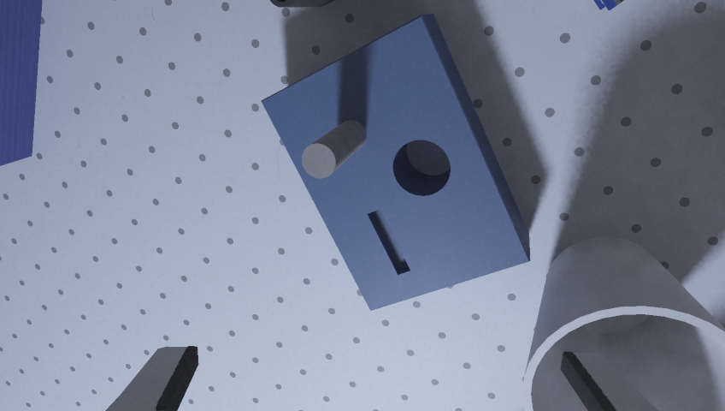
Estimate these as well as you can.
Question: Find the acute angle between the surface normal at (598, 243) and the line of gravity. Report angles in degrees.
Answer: 82

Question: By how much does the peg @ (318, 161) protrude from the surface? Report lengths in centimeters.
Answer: 4

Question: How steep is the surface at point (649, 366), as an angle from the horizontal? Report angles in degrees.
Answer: 82

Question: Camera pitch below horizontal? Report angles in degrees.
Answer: 64

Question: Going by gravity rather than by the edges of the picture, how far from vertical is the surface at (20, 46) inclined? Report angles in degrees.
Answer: 0

